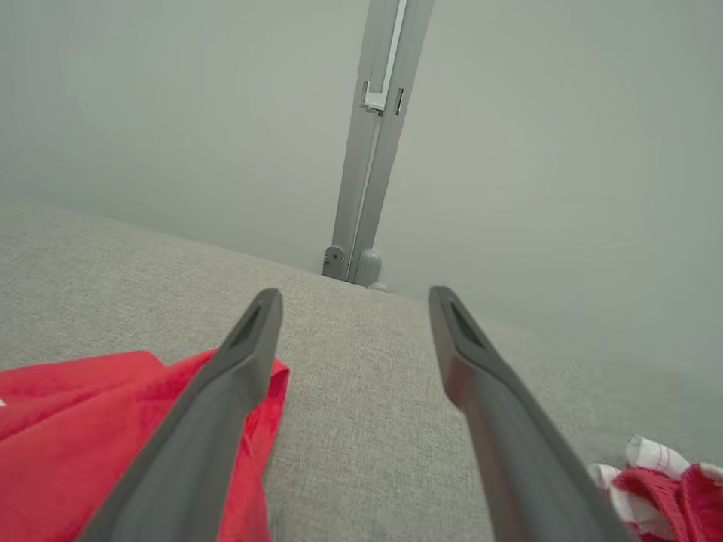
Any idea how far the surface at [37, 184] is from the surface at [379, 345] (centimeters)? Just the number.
77.5
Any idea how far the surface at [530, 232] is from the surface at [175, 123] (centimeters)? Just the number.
53.8
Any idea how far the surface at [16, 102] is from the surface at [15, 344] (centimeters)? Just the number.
61.7
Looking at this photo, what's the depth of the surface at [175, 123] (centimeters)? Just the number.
54.0
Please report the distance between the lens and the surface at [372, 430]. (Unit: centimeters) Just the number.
22.2
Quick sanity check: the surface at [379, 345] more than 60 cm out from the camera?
Nope.
